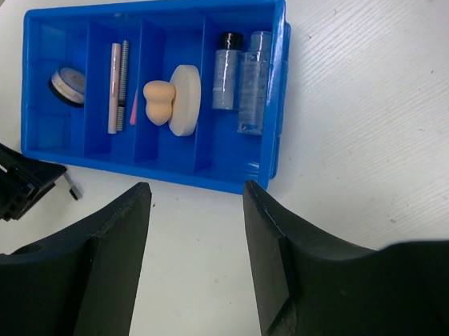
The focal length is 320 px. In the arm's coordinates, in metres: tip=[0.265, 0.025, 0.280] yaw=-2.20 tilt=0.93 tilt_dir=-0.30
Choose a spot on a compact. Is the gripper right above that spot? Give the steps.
Compact: pixel (67, 84)
Going straight down, the gripper lands at: (273, 162)
Gap right in the image ≈ -0.284 m
Gap up in the image ≈ 0.101 m
Image right, in the arm's axes = (cos(yaw), sin(yaw)) = (cos(-2.20), sin(-2.20)) = (-0.589, -0.808)
Image up, in the arm's axes = (-sin(yaw), cos(yaw)) = (0.808, -0.589)
Move = gap right · image right + gap up · image up = -0.284 · (-0.589, -0.808) + 0.101 · (0.808, -0.589) = (0.249, 0.170) m
New position = tip + move = (0.265, 0.025) + (0.249, 0.170) = (0.514, 0.195) m
Distance to move = √(0.249² + 0.170²) = 0.301 m
Lined up (within 0.02 m)? 0.301 ≥ 0.02, so no
